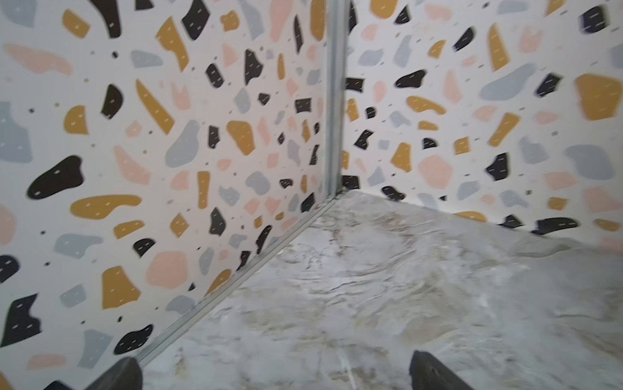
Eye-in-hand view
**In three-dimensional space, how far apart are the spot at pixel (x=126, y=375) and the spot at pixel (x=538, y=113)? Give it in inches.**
The distance is about 22.0 in.

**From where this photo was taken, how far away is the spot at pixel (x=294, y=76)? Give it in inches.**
19.0 in.

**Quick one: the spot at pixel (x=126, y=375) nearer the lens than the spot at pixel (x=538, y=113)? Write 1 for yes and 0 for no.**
1

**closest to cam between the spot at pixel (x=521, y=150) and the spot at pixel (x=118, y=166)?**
That would be the spot at pixel (x=118, y=166).

